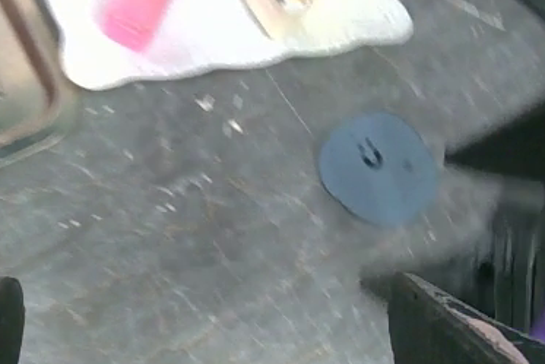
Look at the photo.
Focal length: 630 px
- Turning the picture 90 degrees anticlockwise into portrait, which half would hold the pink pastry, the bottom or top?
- bottom
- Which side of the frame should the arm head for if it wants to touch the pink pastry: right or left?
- left
